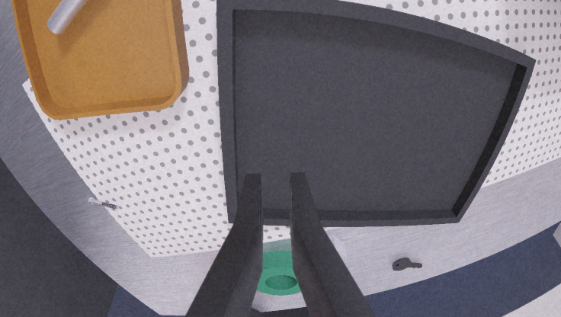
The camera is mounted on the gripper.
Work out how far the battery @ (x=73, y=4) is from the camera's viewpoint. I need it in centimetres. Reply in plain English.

The camera's distance to the battery @ (x=73, y=4) comes out to 10.2 cm.

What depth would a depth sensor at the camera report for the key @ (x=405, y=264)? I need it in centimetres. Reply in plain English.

The camera's distance to the key @ (x=405, y=264) comes out to 27.0 cm.

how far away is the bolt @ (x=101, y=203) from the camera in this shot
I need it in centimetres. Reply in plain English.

The estimated depth of the bolt @ (x=101, y=203) from the camera is 20.7 cm.

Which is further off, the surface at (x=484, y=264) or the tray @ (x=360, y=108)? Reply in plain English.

Between the surface at (x=484, y=264) and the tray @ (x=360, y=108), the one lying at greater depth is the surface at (x=484, y=264).

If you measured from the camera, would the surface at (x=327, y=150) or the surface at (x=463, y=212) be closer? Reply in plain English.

Comparing the surface at (x=327, y=150) with the surface at (x=463, y=212), the nearer to the camera is the surface at (x=327, y=150).

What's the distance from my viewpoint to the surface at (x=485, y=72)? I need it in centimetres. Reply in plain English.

The z-distance from the camera to the surface at (x=485, y=72) is 14.1 cm.

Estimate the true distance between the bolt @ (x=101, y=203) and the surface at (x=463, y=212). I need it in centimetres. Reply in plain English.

The vector from the bolt @ (x=101, y=203) to the surface at (x=463, y=212) has a length of 32.6 cm.

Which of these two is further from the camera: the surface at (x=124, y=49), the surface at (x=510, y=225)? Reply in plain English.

When the surface at (x=124, y=49) and the surface at (x=510, y=225) are compared by camera distance, the farther is the surface at (x=510, y=225).

